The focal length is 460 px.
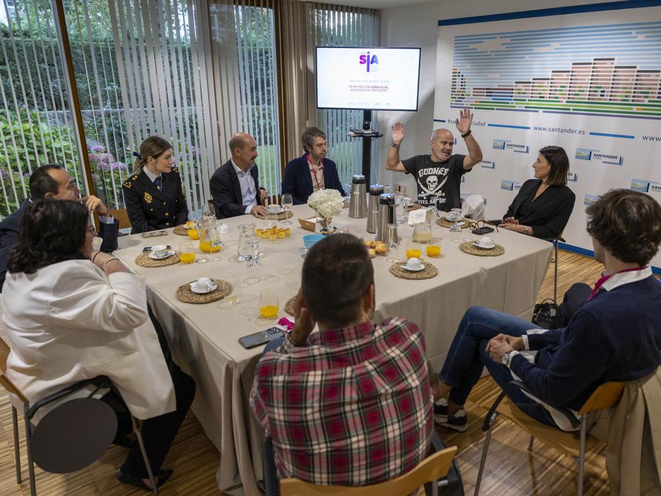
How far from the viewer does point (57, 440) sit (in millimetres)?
1686

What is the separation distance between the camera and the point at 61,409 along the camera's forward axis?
1634 mm

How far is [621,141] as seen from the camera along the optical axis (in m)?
4.31

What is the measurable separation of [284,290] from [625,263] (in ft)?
4.50

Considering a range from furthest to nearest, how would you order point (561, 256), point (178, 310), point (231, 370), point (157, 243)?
1. point (561, 256)
2. point (157, 243)
3. point (178, 310)
4. point (231, 370)

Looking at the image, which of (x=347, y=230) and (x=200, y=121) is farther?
(x=200, y=121)

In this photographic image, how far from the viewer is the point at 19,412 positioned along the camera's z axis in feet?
8.31

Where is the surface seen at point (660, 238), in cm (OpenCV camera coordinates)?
(111, -3, 152)

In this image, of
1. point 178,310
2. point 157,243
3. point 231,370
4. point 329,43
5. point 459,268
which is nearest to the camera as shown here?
point 231,370

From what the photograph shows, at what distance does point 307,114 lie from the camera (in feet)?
20.2

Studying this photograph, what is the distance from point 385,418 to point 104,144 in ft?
15.4

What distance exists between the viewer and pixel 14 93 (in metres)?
4.23

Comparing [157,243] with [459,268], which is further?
[157,243]

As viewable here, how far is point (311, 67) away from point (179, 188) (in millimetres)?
3294

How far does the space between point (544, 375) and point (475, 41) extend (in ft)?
15.8

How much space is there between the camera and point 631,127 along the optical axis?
166 inches

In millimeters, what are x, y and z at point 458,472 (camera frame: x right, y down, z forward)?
(389, 679, 1380)

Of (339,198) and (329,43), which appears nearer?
(339,198)

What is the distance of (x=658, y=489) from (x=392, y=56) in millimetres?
5226

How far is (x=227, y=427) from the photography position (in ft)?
5.73

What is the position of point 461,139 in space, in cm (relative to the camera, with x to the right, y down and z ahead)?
(166, -138, 576)

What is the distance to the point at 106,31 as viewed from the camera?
452 centimetres

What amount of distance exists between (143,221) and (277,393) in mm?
2567
